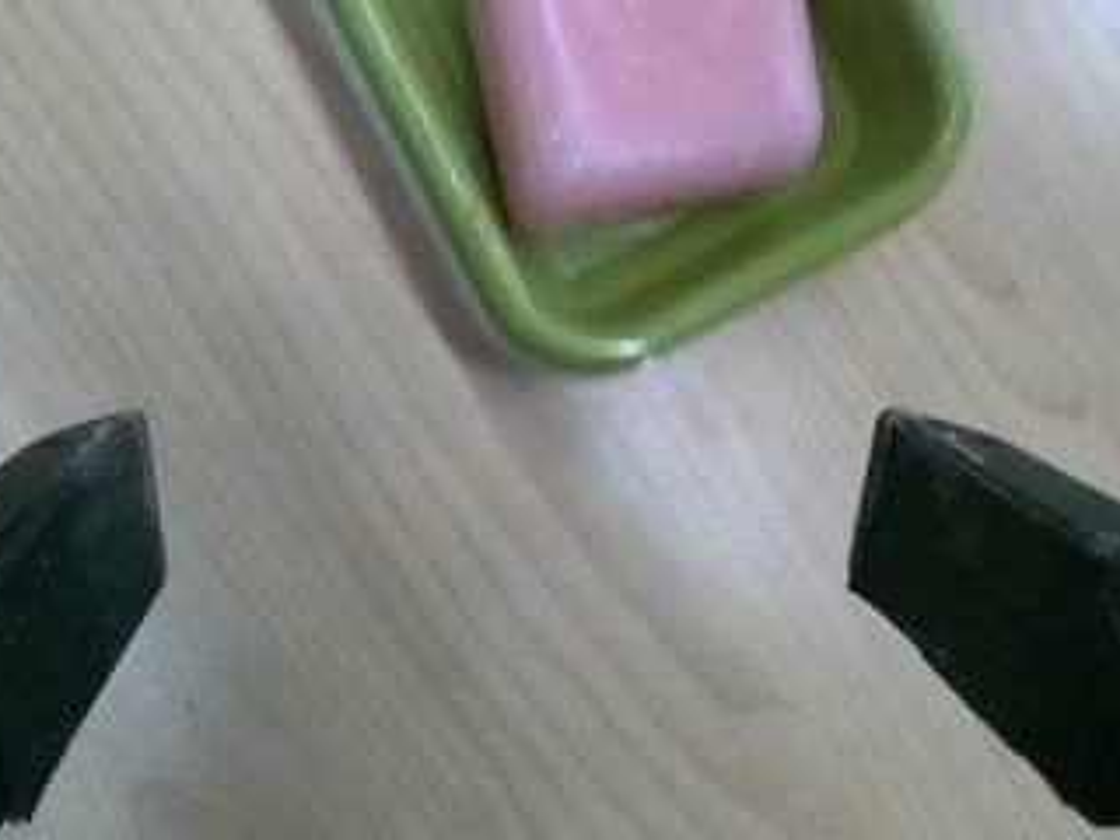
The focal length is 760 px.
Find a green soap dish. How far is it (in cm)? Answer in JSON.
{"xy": [673, 274], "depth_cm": 13.2}
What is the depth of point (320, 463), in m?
0.159
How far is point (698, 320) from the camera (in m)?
0.120
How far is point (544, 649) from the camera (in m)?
0.168
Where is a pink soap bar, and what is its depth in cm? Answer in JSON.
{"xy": [652, 96], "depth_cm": 12.0}
